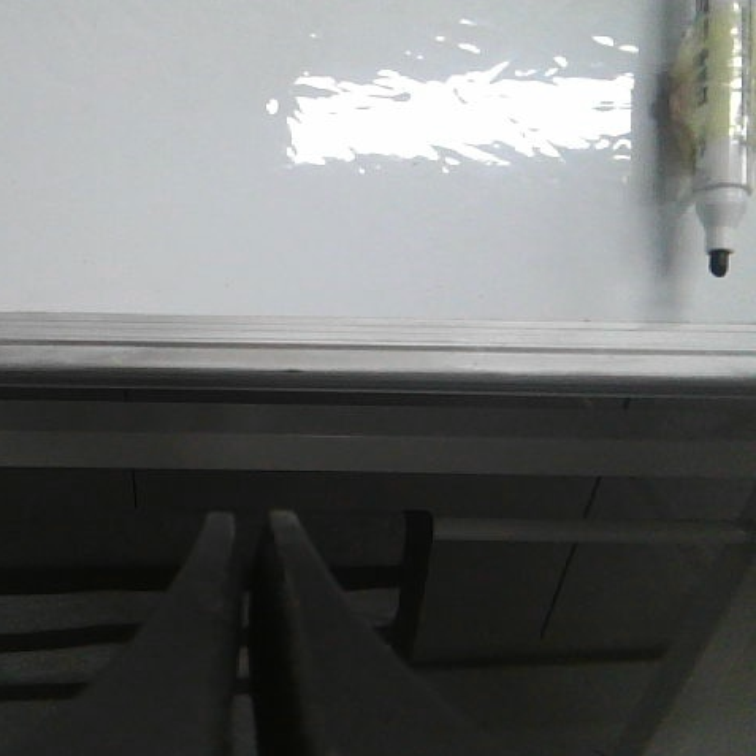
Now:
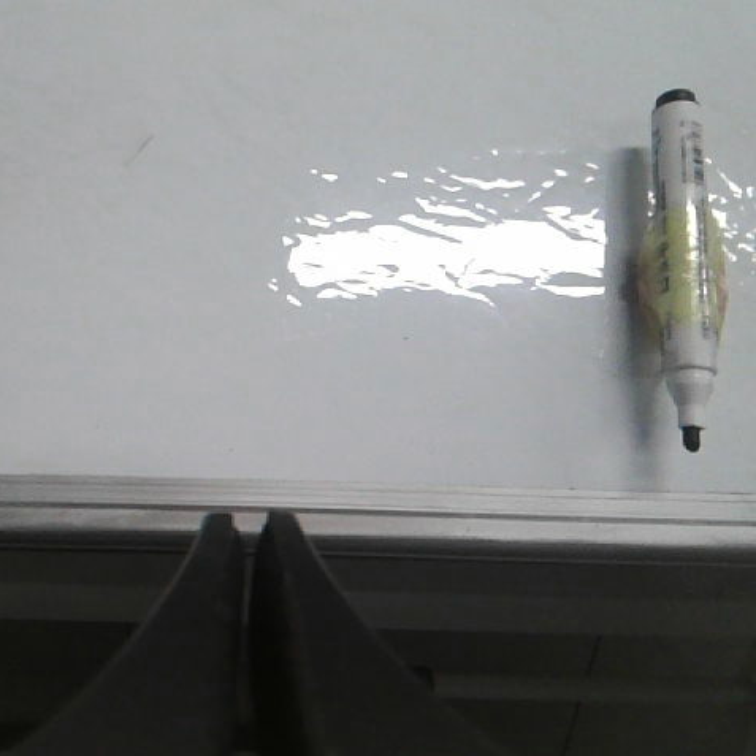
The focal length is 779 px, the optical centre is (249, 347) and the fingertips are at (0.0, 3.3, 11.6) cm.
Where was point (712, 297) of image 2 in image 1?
[752, 109]
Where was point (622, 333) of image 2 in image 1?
[649, 155]
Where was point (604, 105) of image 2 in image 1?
out of view
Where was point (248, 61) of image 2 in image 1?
out of view
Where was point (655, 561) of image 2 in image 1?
[670, 392]
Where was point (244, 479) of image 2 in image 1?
[242, 316]
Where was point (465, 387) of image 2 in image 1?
[477, 218]
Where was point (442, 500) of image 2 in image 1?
[451, 334]
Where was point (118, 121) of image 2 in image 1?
out of view
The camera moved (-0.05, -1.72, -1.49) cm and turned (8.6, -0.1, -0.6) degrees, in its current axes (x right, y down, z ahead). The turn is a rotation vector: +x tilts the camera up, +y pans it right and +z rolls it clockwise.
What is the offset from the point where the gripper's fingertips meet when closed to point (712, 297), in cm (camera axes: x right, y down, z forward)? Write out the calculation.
Same point in image 1: (752, 109)
Lens distortion: small
With the camera's turn undone = (752, 109) rotated by (-8.6, 0.1, 0.6) degrees = (739, 237)
Disparity in y = 237 - 297 = -60 px
Pixels from centre = 237 - 347 = -110 px
Depth = (focal length * move down - pixels from centre * move ahead) / disparity = (779 * (-1.72) - (-110) * (-1.49)) / (-60) = (-1339.88 - 163.9) / (-60) = -1503.78 / (-60) = 25.1 cm
Right of the camera ~ 14.8 cm
Down from the camera ~ -1.6 cm
From the fingertips = (right, down, depth) - fingertips = (14.8, -1.6, 25.1) - (0.0, 3.3, 11.6) = (14.8, -4.9, 13.5) cm
Between the fingers? no
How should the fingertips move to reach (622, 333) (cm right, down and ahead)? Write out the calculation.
Same point in image 1: (649, 155)
Lens distortion: small
With the camera's turn undone = (649, 155) rotated by (-8.6, 0.1, 0.6) degrees = (642, 279)
Disparity in y = 279 - 333 = -54 px
Pixels from centre = 279 - 347 = -68 px
Depth = (focal length * move down - pixels from centre * move ahead) / disparity = (779 * (-1.72) - (-68) * (-1.49)) / (-54) = (-1339.88 - 101.32) / (-54) = -1441.2 / (-54) = 26.7 cm
Right of the camera ~ 12.6 cm
Down from the camera ~ -0.5 cm
From the fingertips = (right, down, depth) - fingertips = (12.6, -0.5, 26.7) - (0.0, 3.3, 11.6) = (12.6, -3.8, 15.1) cm
Between the fingers? no
